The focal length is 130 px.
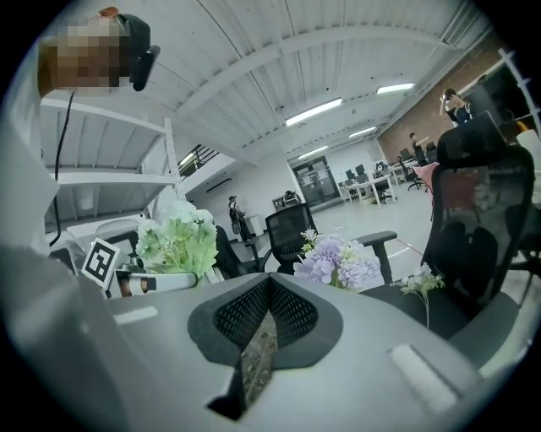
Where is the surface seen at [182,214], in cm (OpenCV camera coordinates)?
(-16.2, 0.3, 20.1)

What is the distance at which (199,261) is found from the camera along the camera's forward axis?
0.647ft

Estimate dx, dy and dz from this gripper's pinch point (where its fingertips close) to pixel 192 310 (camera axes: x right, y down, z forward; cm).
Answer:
(-3.3, -0.4, -5.8)

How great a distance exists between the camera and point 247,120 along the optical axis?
220.5cm

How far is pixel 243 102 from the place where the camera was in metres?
1.722

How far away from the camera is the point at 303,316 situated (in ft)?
0.208

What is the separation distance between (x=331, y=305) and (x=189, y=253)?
220mm

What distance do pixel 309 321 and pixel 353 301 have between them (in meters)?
0.027

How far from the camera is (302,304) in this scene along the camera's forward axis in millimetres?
65

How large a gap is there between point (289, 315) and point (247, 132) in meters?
3.270

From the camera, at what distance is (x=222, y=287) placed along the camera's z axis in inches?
2.91

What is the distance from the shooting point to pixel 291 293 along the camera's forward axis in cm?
7.5

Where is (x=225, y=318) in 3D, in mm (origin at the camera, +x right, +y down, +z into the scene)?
(-26, 59, 56)

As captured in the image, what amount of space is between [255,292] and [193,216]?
7.67 inches

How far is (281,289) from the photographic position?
0.083 meters

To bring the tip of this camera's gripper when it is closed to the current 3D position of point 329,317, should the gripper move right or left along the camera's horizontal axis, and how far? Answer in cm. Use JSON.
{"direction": "right", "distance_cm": 3.4}

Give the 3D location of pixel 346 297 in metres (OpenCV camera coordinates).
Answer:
(0.043, 0.050, 0.060)

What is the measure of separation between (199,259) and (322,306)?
212mm

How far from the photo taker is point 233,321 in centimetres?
6.3

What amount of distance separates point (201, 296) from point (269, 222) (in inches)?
51.51

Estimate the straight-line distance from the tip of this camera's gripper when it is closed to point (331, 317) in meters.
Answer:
0.069
